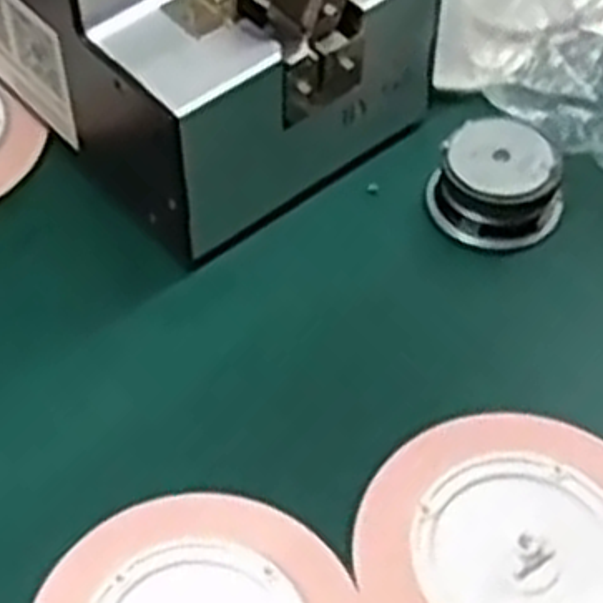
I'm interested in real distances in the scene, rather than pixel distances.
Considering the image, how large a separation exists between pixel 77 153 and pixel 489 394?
187 millimetres

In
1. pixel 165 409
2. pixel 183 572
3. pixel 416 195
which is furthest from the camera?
pixel 416 195

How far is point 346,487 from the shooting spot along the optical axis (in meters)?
0.424

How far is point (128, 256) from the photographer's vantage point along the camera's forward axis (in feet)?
1.572

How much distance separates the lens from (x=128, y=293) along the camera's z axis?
1.536ft

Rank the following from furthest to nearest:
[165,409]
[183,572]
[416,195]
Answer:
[416,195] → [165,409] → [183,572]

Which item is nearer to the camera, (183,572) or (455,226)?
(183,572)

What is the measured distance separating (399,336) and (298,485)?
7.3 centimetres

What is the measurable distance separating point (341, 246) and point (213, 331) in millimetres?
62

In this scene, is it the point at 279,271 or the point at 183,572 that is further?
the point at 279,271

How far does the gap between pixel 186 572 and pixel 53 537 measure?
0.160ft

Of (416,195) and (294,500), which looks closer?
(294,500)

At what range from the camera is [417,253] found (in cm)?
48.5

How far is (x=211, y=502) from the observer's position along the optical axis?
16.06 inches

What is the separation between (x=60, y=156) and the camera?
50.4 centimetres

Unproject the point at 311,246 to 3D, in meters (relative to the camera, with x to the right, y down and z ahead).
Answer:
(0.004, -0.021, 0.485)

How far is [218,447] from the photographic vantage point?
433 millimetres

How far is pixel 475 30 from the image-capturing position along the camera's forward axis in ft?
1.752

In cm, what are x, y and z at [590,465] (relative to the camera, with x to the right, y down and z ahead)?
(9.3, 5.3, 41.9)

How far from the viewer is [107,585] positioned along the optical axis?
0.391 metres

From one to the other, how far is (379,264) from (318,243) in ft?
0.082

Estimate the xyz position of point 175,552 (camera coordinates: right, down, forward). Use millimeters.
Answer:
(-39, 78, 398)

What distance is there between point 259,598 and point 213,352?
99 mm
